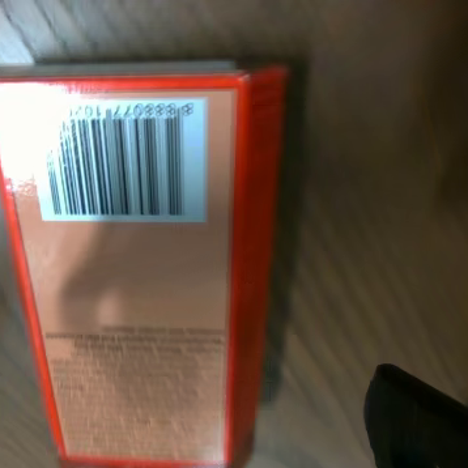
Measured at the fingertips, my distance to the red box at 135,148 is five centimetres.
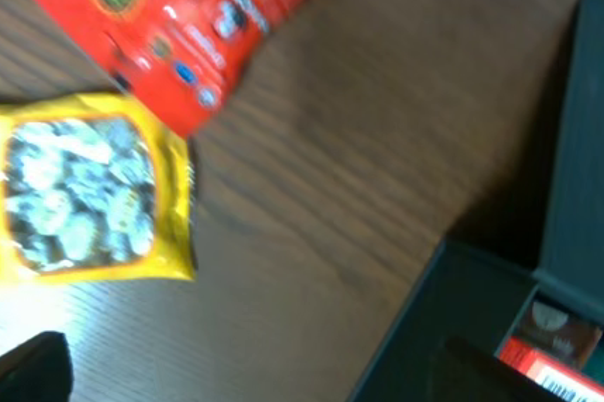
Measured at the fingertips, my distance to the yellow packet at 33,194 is eighteen centimetres.
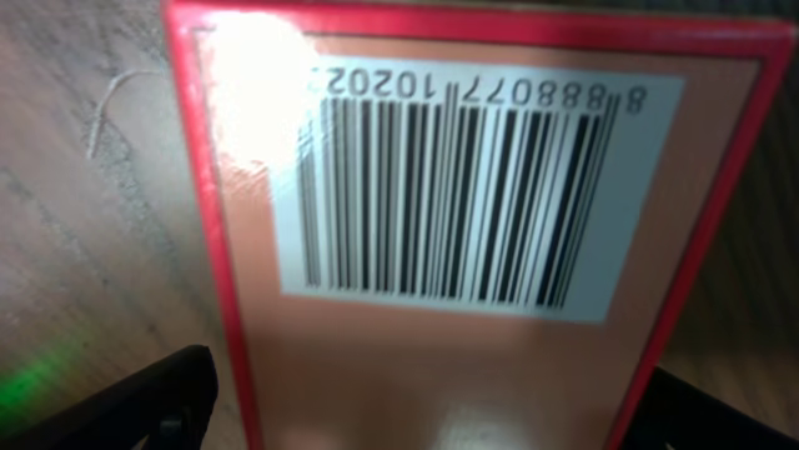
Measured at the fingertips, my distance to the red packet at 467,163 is seven centimetres.
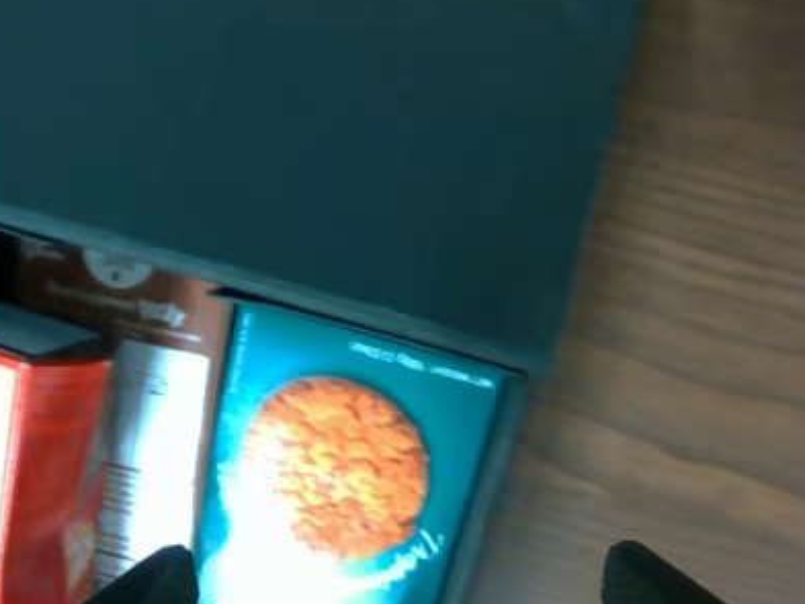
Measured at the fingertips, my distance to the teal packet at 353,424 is ten centimetres.
